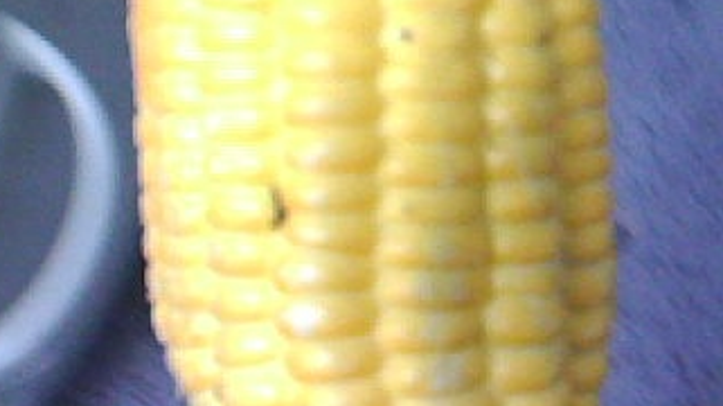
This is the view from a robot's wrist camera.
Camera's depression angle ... 75 deg
